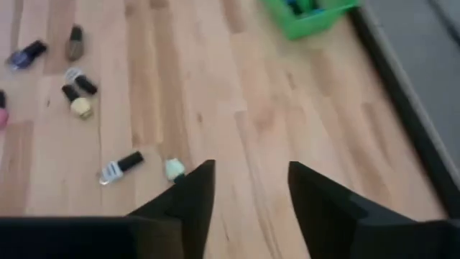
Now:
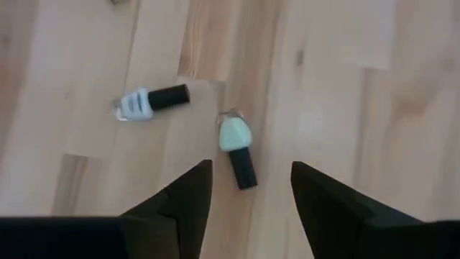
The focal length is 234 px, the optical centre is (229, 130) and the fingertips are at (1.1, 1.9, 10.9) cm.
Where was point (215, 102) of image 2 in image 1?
[159, 155]
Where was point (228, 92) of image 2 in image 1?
[164, 147]
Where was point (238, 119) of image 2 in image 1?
[174, 160]
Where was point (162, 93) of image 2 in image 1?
[126, 159]
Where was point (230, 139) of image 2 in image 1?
[172, 172]
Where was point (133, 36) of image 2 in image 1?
[99, 132]
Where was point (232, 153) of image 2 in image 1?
[175, 179]
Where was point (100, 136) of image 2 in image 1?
[91, 199]
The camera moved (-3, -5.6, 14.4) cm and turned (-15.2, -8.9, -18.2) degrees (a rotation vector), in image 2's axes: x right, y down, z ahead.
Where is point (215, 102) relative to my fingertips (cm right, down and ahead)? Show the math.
Match in image 1: (159, 155)
Lens distortion: small
Corrected for the turn = (159, 155) rotated by (15.2, 8.9, 18.2) degrees = (201, 76)
Parallax in y = 76 - 102 = -26 px
Pixels from centre = 76 - 130 = -54 px
Depth = (focal length · move down - pixels from centre · move ahead) / parallax = (234 · (-5.6) - (-54) · 14.4) / (-26) = (-1310.4 - (-777.6)) / (-26) = -532.8 / (-26) = 20.5 cm
Right of the camera = (x - centre x) · depth / focal length = (215 - 229) · 20.5 / 234 = -1.2 cm
Down from the camera = (y - centre y) · depth / focal length = (102 - 130) · 20.5 / 234 = -2.5 cm
Offset = (right, down, depth) - fingertips = (-1.2, -2.5, 20.5) - (1.1, 1.9, 10.9) = (-2.3, -4.4, 9.6) cm
Is that point where the fingertips would close? no
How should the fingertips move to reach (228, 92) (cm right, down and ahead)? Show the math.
Match in image 1: (164, 147)
Lens distortion: small
Corrected for the turn = (164, 147) rotated by (15.2, 8.9, 18.2) degrees = (208, 70)
Parallax in y = 70 - 92 = -22 px
Pixels from centre = 70 - 130 = -60 px
Depth = (focal length · move down - pixels from centre · move ahead) / parallax = (234 · (-5.6) - (-60) · 14.4) / (-22) = (-1310.4 - (-864)) / (-22) = -446.4 / (-22) = 20.3 cm
Right of the camera = (x - centre x) · depth / focal length = (228 - 229) · 20.3 / 234 = -0.1 cm
Down from the camera = (y - centre y) · depth / focal length = (92 - 130) · 20.3 / 234 = -3.3 cm
Offset = (right, down, depth) - fingertips = (-0.1, -3.3, 20.3) - (1.1, 1.9, 10.9) = (-1.2, -5.2, 9.4) cm
Is that point where the fingertips would close? no
